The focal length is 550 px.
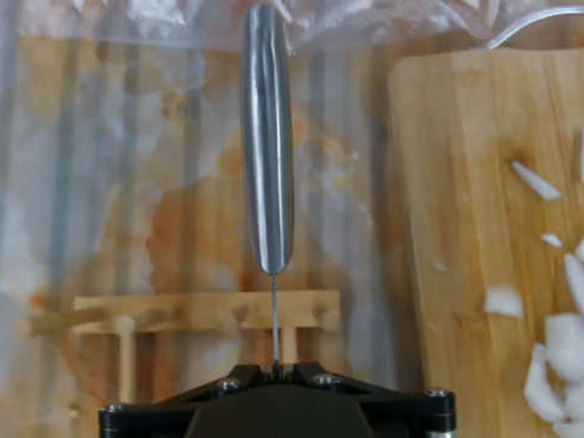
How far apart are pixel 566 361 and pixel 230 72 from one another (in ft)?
0.870

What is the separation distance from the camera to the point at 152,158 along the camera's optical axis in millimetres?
351

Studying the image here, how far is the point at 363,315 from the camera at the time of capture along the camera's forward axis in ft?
1.114

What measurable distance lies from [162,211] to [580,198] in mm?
255

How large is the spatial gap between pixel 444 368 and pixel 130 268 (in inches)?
7.81

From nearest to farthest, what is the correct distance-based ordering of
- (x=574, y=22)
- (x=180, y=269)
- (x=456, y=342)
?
(x=456, y=342), (x=180, y=269), (x=574, y=22)

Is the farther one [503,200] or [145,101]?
[145,101]

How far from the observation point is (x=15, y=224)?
0.345 meters

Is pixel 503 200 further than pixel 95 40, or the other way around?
pixel 95 40

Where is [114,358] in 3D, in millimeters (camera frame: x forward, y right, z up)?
(335, -109, -85)

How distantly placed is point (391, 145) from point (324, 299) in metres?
0.108

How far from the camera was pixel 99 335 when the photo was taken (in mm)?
337

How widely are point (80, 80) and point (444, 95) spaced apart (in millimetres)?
232

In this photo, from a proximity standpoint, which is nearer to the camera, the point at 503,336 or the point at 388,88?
the point at 503,336

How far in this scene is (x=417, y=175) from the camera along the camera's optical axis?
33.4 centimetres

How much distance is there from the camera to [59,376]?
0.334m

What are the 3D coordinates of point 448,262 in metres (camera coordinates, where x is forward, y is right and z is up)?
(0.327, 0.092, -0.026)

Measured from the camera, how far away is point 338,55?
0.360m

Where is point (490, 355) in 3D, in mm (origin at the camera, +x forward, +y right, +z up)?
(319, 115, -79)

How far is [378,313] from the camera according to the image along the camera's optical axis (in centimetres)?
34.0

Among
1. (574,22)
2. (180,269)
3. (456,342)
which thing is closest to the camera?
(456,342)

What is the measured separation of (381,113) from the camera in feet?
1.168

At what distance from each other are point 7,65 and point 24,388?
20.7cm
